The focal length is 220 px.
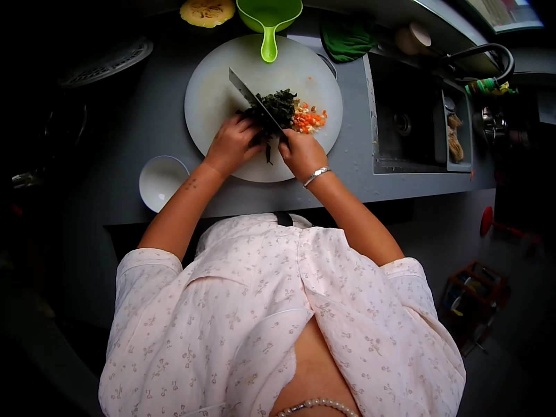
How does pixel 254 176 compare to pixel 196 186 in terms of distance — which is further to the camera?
pixel 254 176

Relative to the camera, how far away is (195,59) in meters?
0.41

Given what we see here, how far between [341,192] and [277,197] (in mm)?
197

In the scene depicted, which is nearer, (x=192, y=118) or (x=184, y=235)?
(x=184, y=235)

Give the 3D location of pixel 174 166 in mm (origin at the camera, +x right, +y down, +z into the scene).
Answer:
(-235, -95, 443)

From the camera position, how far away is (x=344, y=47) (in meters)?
0.45

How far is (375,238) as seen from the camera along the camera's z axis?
32.0 centimetres

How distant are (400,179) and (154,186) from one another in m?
0.68

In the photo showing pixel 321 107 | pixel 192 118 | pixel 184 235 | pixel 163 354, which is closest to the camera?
pixel 163 354

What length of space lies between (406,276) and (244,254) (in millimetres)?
238

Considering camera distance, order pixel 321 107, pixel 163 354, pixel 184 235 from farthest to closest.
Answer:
pixel 321 107, pixel 184 235, pixel 163 354

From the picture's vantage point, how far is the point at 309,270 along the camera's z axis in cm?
24.8

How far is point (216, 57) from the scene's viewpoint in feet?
1.30

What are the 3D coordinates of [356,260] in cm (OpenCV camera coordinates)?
(9.6, 6.3, 24.6)

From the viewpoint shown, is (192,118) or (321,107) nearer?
(192,118)

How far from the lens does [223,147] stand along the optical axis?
381 mm

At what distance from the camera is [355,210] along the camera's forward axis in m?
0.34

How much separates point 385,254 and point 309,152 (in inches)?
8.39

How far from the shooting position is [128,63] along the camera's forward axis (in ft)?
0.84

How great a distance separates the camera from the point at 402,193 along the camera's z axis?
0.59m

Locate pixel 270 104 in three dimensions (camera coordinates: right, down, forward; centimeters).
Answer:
(-1.5, -22.1, 42.1)

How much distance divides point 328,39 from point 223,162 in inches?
17.75

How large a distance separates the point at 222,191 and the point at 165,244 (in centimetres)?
22.8
